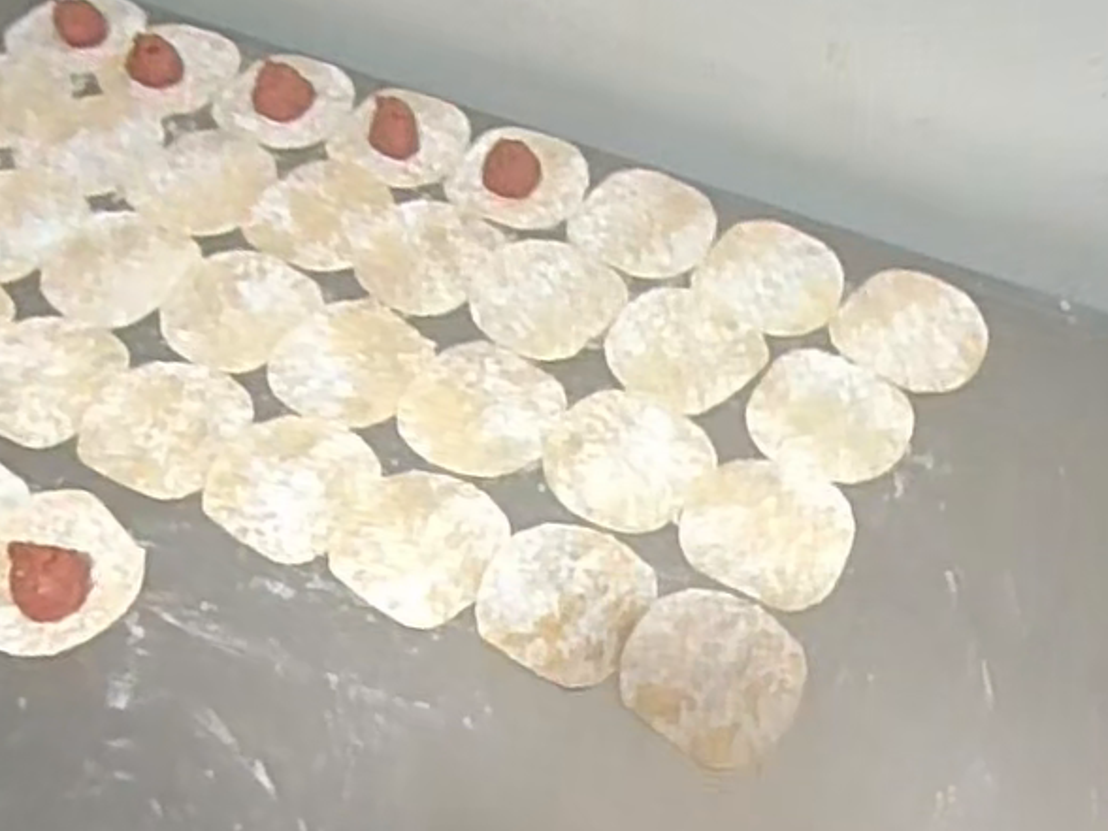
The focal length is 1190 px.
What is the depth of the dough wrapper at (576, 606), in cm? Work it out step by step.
Opposite edges: (492, 557), (628, 635)
Physical span ~ 7.4 cm
Span in the image = sqrt((628 - 492)**2 + (635 - 557)**2) = 157 px
Depth = focal length * physical span / span in the image = 1190 * 7.4 / 157 = 56.1 cm
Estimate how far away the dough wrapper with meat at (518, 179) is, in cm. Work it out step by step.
Opposite edges: (447, 182), (589, 182)
Physical span ~ 8.4 cm
Span in the image = 589 - 447 = 142 px
Depth = focal length * physical span / span in the image = 1190 * 8.4 / 142 = 70.4 cm
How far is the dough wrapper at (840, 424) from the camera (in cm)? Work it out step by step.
Opposite edges: (754, 389), (910, 446)
Physical span ~ 8.7 cm
Span in the image = sqrt((910 - 754)**2 + (446 - 389)**2) = 166 px
Depth = focal length * physical span / span in the image = 1190 * 8.7 / 166 = 62.4 cm
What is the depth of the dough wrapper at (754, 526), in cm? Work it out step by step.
Opposite edges: (686, 498), (842, 576)
Physical span ~ 8.6 cm
Span in the image = sqrt((842 - 686)**2 + (576 - 498)**2) = 174 px
Depth = focal length * physical span / span in the image = 1190 * 8.6 / 174 = 58.8 cm
